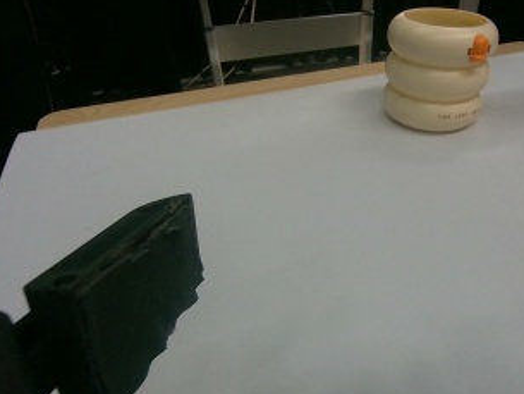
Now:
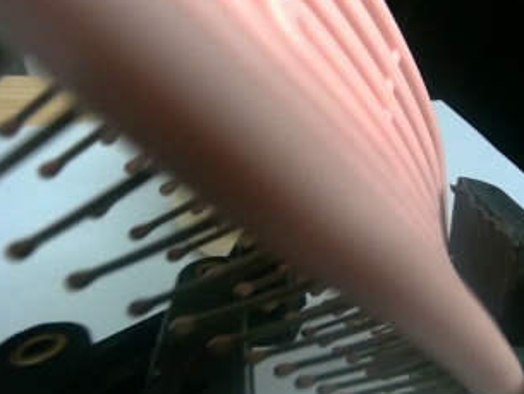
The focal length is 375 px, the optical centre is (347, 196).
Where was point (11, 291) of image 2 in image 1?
[315, 145]
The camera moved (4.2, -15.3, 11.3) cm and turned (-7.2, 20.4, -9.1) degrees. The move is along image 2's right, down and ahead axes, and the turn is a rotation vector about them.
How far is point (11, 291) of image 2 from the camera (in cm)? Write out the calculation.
In image 1: (315, 145)
Lens distortion: small
Without the rotation = (315, 145) rotated by (7.2, -20.4, 9.1) degrees = (181, 71)
Parallax in y = 71 - 291 = -220 px
Pixels from centre = 71 - 196 = -125 px
Depth = (focal length · move down - pixels from centre · move ahead) / parallax = (375 · (-15.3) - (-125) · 11.3) / (-220) = (-5737.5 - (-1412.5)) / (-220) = -4325 / (-220) = 19.7 cm
